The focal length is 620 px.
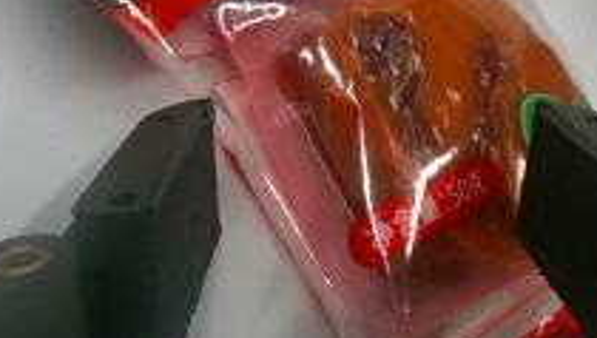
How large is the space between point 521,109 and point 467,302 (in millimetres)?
38

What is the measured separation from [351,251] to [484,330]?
0.03 meters

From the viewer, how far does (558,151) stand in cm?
8.3

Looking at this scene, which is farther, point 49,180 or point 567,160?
point 49,180

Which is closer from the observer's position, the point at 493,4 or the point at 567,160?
the point at 567,160

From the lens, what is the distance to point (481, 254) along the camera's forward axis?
0.320ft

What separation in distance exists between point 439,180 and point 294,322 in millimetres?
33

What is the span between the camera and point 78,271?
66 millimetres

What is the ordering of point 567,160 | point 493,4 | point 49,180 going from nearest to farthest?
point 567,160
point 49,180
point 493,4

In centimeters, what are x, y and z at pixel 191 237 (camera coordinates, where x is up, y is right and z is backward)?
(-0.9, -1.4, -8.4)

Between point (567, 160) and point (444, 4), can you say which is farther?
point (444, 4)

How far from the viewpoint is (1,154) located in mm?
101

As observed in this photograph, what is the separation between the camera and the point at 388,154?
9.8 cm

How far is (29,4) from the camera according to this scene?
11.6 cm

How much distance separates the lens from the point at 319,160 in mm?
100

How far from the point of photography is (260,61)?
10.9 centimetres

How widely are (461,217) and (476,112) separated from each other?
0.02 meters

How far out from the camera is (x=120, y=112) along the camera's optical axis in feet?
0.36

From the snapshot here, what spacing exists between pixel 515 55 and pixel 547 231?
0.150 ft

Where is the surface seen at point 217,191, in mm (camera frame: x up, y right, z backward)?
(-4, -14, -106)

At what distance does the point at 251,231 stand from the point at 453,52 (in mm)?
49

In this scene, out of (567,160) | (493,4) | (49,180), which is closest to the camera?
(567,160)

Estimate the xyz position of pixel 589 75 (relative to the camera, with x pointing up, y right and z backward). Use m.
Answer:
(0.025, 0.077, -0.158)
